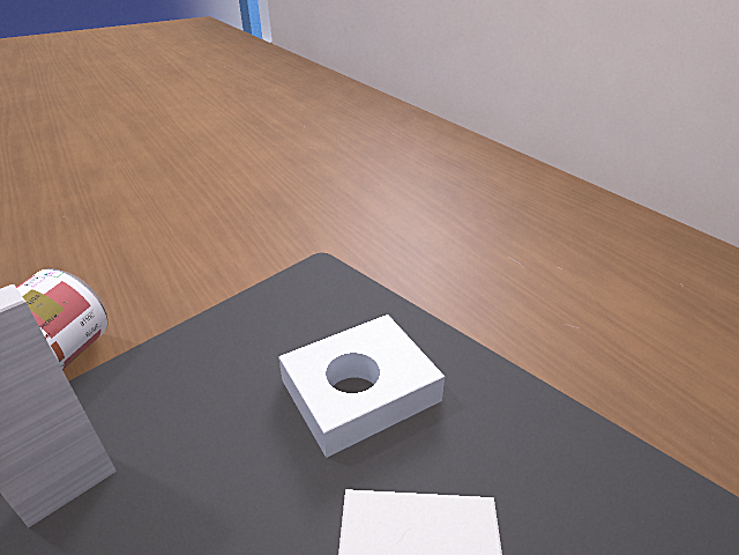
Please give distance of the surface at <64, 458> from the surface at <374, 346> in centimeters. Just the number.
16.1
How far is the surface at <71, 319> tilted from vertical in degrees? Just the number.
23
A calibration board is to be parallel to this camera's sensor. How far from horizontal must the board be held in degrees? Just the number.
53
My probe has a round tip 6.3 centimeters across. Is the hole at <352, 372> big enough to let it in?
No.
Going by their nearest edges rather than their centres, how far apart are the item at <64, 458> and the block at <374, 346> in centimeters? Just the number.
9.4
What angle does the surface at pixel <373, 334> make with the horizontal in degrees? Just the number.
0
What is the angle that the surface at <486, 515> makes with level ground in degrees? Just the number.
0
